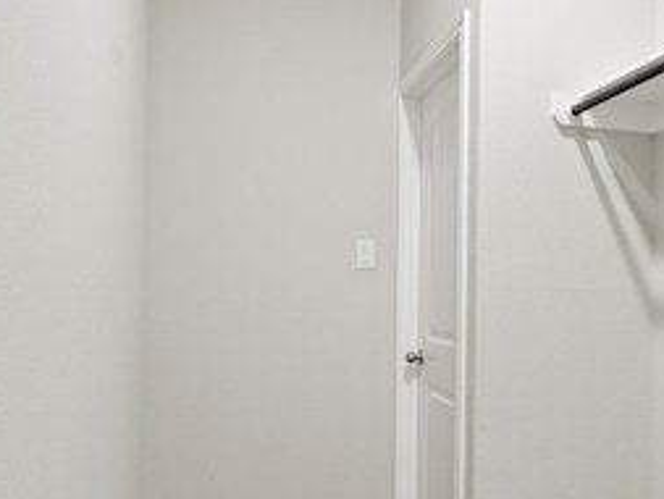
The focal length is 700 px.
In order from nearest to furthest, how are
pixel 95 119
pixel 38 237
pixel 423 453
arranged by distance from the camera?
1. pixel 38 237
2. pixel 95 119
3. pixel 423 453

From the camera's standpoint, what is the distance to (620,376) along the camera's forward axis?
188 cm

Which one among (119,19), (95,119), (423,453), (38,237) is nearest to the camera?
(38,237)

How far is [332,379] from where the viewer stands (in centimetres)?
277

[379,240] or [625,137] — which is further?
[379,240]

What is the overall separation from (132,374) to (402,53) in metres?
1.57

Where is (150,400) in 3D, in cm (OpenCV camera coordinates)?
(-62, 56, 269)

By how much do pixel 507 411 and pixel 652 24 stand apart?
1.22 metres

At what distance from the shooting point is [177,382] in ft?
8.87

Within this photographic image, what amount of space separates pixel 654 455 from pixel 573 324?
47cm

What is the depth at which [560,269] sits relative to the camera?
1.87 metres

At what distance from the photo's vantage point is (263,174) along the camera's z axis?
110 inches

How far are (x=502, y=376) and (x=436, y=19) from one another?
4.01 ft

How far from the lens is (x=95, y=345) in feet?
5.54

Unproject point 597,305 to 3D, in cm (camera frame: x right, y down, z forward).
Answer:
(77, 16, 188)

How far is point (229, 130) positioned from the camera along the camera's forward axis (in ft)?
9.10

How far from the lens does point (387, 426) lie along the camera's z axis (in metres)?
2.77

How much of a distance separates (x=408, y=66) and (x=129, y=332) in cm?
140

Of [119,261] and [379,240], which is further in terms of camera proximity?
[379,240]

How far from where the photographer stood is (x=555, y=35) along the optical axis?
1925 mm

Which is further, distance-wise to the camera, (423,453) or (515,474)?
(423,453)

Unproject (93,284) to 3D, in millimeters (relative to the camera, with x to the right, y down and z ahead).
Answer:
(-492, 83, 1644)

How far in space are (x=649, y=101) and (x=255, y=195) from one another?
1496mm
